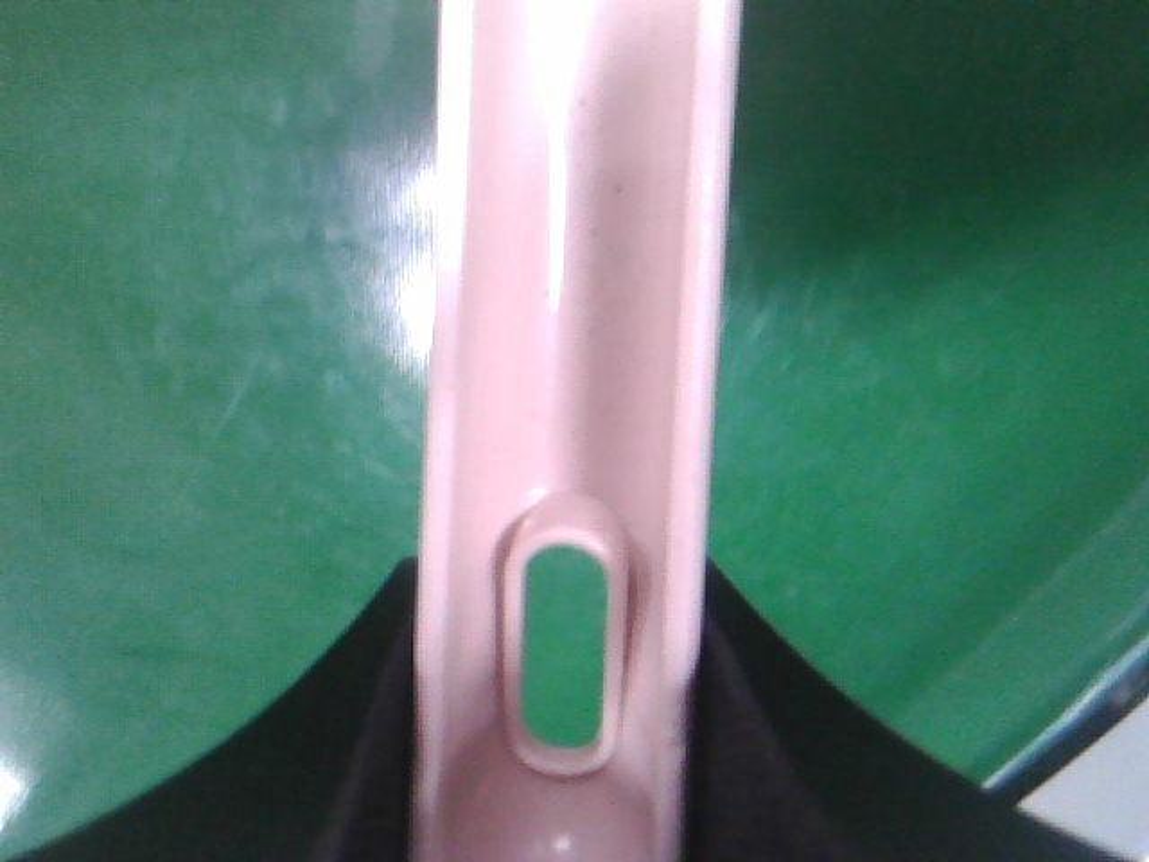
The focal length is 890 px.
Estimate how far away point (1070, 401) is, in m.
0.190
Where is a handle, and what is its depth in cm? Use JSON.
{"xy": [575, 360], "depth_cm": 11.2}
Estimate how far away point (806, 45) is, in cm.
16.9
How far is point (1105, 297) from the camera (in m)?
0.179
